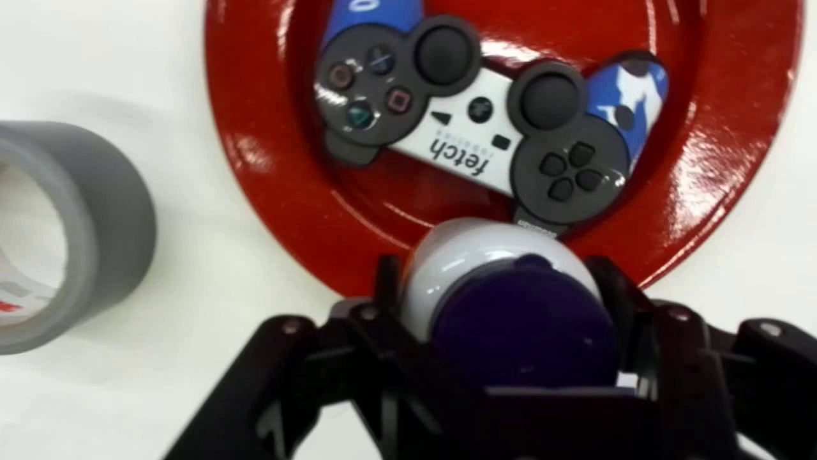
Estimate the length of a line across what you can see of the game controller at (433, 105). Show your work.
Actual size: about 14.1 cm
Opposite edges: (315, 79), (640, 153)
Size in the image = sqrt((640 - 315)^2 + (153 - 79)^2) = 333 px
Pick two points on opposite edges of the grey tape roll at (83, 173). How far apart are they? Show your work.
Actual size: about 9.5 cm
Opposite edges: (78, 127), (78, 321)
Size in the image = 321 - 127 = 194 px
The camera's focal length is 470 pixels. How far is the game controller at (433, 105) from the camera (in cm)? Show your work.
Depth = focal length * actual size / size in the image = 470 * 14.1 / 333 = 19.9 cm
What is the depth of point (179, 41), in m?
0.232
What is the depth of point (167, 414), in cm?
26.8
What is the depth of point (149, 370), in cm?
26.4
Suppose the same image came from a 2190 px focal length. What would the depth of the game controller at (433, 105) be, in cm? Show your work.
Depth = focal length * actual size / size in the image = 2190 * 14.1 / 333 = 92.7 cm
